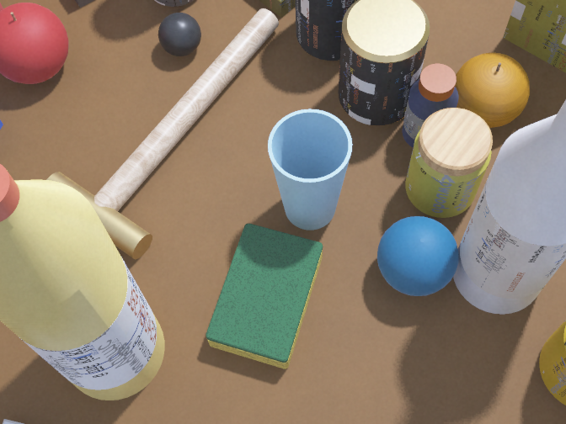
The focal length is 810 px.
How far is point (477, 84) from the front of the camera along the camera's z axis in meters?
0.725

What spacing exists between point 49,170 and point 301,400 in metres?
0.324

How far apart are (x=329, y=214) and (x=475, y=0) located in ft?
0.964

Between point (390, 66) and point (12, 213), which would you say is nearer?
point (12, 213)

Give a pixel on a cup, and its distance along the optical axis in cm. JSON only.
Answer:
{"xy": [310, 157], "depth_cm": 70.9}

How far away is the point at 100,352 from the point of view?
559mm

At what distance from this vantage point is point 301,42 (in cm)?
80.6

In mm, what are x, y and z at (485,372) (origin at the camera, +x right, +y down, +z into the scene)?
(166, 132, 675)

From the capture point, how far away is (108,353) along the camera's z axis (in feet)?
1.869

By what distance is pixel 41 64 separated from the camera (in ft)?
2.513

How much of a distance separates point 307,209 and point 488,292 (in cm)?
16.1

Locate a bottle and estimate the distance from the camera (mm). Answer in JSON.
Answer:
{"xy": [56, 280], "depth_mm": 457}

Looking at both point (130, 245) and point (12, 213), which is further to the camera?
point (130, 245)

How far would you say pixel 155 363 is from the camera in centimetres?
66.6

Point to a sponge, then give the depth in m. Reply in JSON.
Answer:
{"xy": [265, 295], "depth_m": 0.680}

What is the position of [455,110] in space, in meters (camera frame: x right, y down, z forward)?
(0.141, -0.083, 0.672)

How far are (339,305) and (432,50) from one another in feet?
0.926

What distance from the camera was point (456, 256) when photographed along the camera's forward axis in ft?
2.186

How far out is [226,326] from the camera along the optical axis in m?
0.669

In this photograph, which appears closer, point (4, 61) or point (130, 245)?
point (130, 245)
